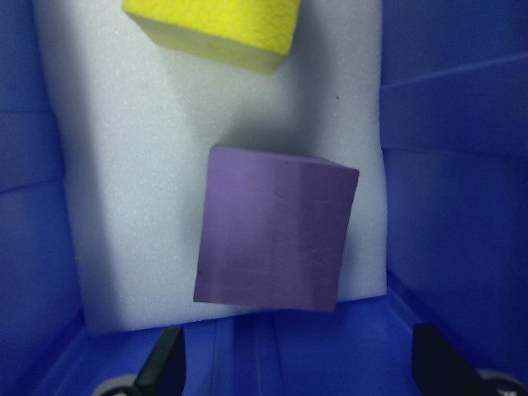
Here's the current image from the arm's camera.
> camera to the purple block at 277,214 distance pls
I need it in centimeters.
I'd say 14.3 cm.
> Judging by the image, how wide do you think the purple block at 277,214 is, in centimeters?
Something like 5.4 cm.
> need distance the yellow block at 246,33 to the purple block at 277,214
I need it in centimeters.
It's about 6.5 cm.
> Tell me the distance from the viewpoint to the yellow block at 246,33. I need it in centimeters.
Its depth is about 13.3 cm.
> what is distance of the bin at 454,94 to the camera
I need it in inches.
5.6 in.
